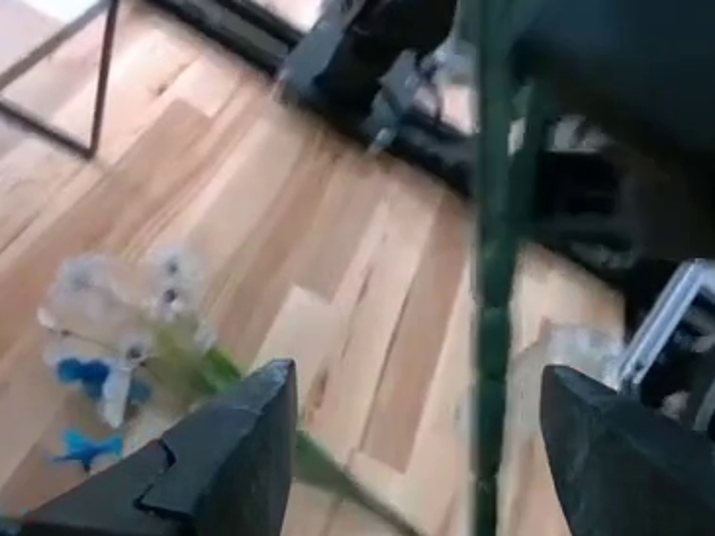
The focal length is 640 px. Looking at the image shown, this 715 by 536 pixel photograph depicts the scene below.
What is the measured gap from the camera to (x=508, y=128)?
9.5cm

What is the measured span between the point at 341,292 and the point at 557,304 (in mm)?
235

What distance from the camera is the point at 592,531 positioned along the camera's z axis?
0.088m

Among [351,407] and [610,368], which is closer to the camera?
[610,368]

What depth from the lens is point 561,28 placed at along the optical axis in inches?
3.50

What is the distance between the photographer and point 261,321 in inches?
18.28

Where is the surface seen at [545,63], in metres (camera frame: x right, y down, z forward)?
(0.027, -0.029, 0.090)

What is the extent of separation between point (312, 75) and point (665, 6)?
1.776 ft

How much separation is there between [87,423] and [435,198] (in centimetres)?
38.1

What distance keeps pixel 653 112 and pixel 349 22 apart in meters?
0.520

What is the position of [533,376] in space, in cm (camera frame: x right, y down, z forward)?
(12.0, 7.4, 42.7)

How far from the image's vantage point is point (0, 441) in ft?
1.149

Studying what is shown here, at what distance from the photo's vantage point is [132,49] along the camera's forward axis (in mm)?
563

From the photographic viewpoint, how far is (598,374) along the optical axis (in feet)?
1.321

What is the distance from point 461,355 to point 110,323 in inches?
10.93

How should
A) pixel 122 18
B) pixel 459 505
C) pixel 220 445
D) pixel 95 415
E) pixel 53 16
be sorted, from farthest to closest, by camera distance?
pixel 122 18 → pixel 459 505 → pixel 95 415 → pixel 53 16 → pixel 220 445

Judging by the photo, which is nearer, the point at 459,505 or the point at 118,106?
the point at 459,505

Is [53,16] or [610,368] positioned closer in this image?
[53,16]

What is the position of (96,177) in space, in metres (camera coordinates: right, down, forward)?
(-0.193, -0.067, 0.474)

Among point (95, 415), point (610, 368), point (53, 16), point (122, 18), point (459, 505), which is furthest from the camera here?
point (122, 18)

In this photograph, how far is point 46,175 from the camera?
0.457 metres

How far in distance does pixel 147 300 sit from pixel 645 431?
14.90 inches

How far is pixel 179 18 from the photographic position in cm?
61.2
